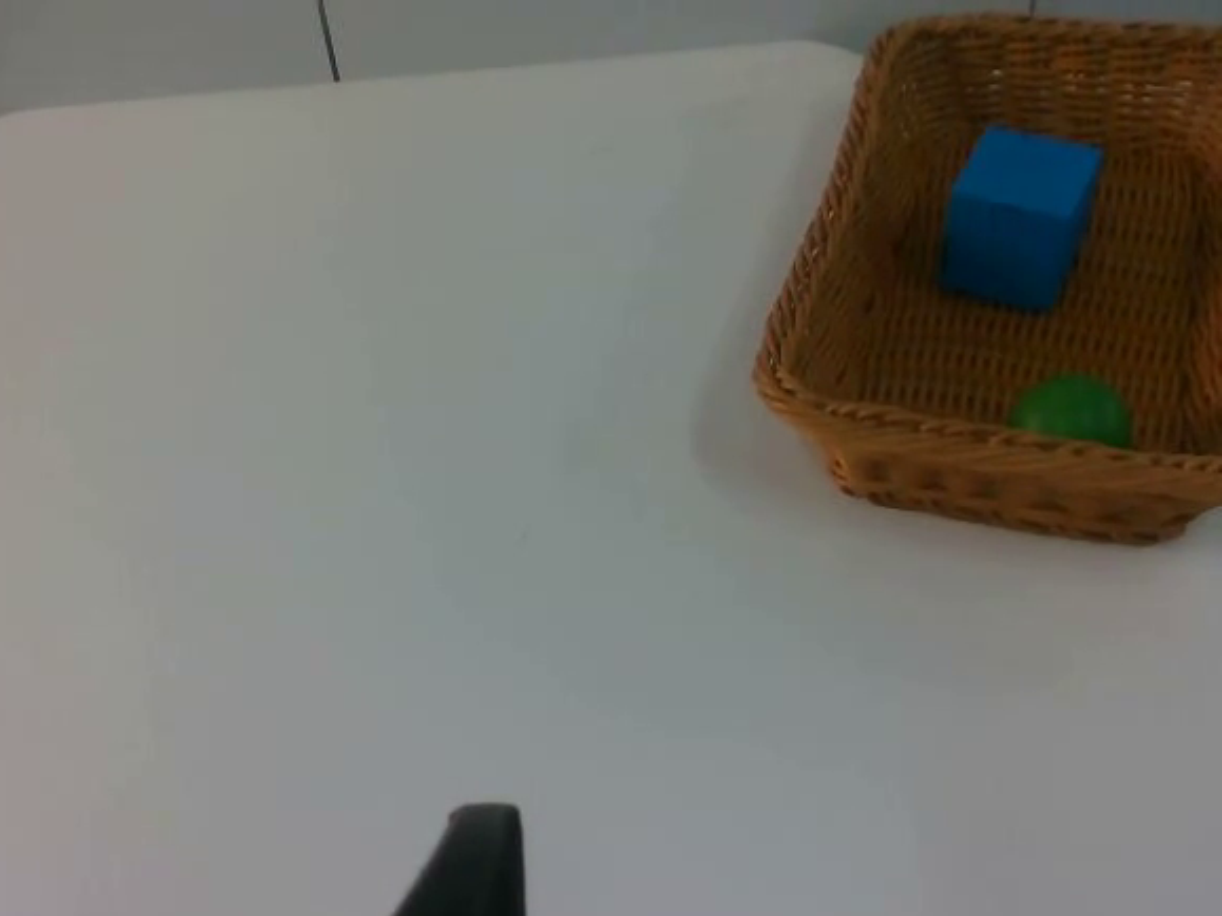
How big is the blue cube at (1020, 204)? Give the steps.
True span ≈ 7.0 cm
Edge pixels: (997, 303), (1036, 136)
Span in pixels = √((1036 − 997)² + (303 − 136)²) = 171 px
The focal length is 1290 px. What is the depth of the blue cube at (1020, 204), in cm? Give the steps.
Depth = focal length × true span / span in pixels = 1290 × 7.0 / 171 = 52.8 cm
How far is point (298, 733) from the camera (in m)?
0.470
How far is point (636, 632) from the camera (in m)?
0.488
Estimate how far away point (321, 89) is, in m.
0.749
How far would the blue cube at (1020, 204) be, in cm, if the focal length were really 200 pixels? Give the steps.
Depth = focal length × true span / span in pixels = 200 × 7.0 / 171 = 8.2 cm
